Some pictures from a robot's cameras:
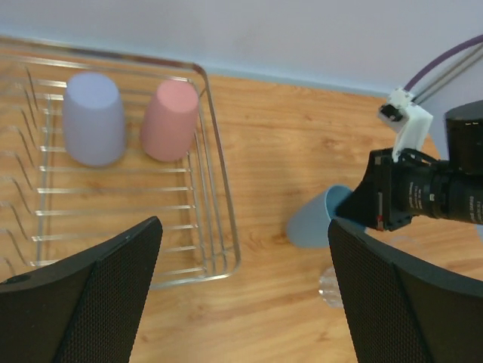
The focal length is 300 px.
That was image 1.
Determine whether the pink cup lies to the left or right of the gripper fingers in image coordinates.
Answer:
Left
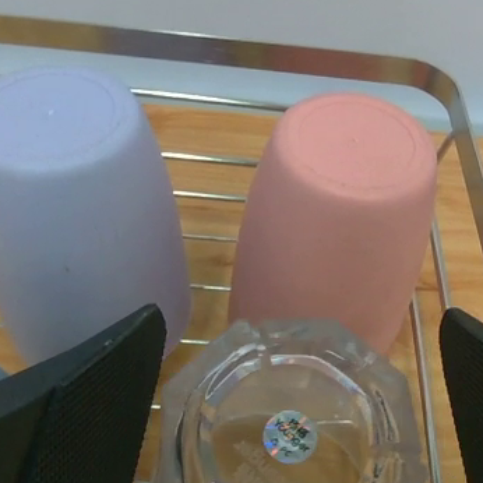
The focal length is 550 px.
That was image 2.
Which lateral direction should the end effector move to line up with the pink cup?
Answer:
Right
